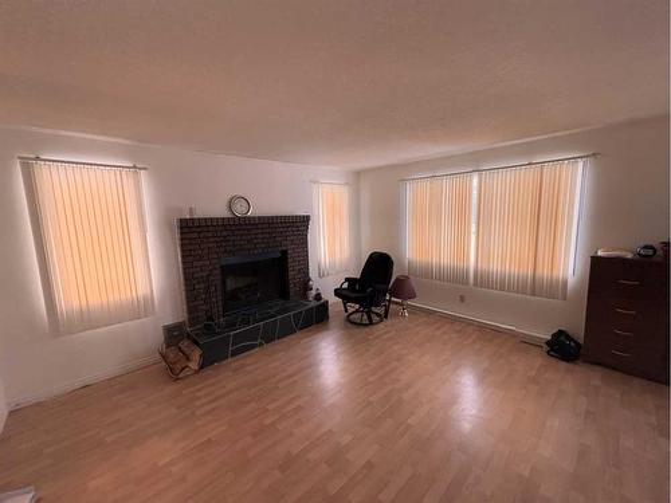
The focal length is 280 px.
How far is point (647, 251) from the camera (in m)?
2.629
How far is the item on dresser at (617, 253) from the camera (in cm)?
277.7
